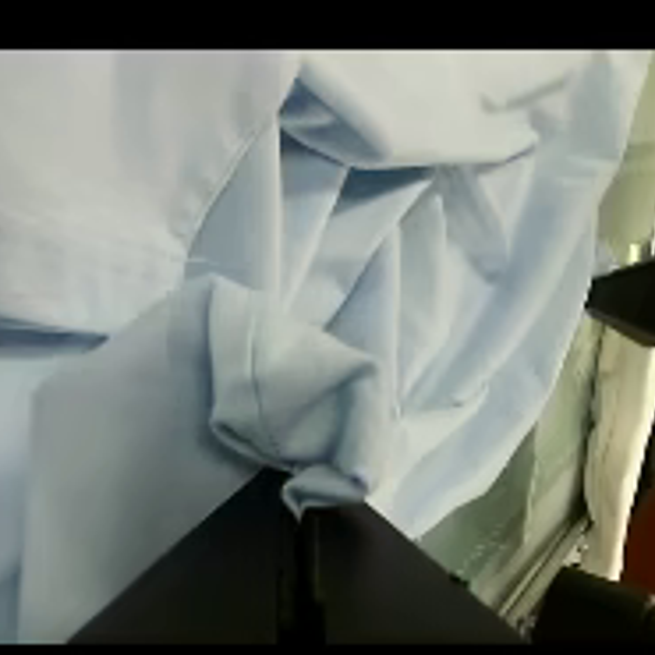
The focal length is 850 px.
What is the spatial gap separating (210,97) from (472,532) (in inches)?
14.20

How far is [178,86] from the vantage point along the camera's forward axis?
0.227 metres

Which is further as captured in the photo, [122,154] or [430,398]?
[430,398]

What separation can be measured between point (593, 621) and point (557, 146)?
36.0cm

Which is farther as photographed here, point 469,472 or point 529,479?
point 529,479

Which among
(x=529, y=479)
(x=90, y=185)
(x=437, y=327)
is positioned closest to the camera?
(x=90, y=185)

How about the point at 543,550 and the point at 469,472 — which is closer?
the point at 469,472

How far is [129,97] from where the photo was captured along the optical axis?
0.705ft

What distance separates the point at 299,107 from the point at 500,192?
18.9 cm

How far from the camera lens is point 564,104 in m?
0.493

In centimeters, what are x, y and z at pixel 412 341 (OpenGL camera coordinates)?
(3.7, -0.6, -37.3)

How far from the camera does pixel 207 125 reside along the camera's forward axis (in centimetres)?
23.6

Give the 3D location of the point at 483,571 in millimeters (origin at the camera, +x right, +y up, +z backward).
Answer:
(102, -160, -551)

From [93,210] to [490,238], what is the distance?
10.37 inches

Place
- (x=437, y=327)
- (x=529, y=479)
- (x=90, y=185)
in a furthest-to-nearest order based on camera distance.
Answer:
(x=529, y=479)
(x=437, y=327)
(x=90, y=185)

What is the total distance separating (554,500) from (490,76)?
1.323ft

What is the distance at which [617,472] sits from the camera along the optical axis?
74.9 cm

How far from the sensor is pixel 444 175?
15.04 inches

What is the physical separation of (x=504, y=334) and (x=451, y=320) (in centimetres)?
4.1

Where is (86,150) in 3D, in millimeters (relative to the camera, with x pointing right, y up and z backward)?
(-58, 43, -206)

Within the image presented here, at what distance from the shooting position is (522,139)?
0.444 metres

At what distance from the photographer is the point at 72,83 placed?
20.3cm

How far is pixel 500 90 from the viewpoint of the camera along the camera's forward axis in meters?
0.413
